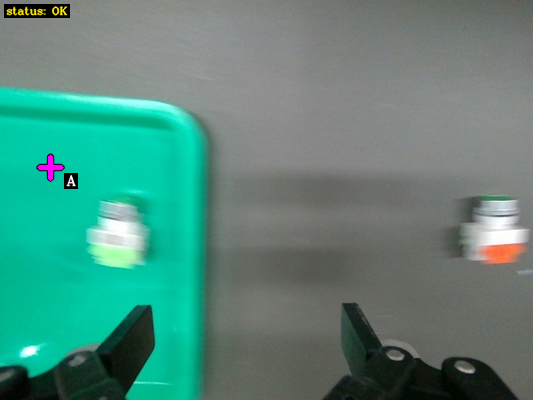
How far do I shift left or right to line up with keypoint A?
19.5cm to the left
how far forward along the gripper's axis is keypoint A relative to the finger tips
14.3cm
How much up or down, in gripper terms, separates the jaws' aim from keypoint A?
8.3cm up
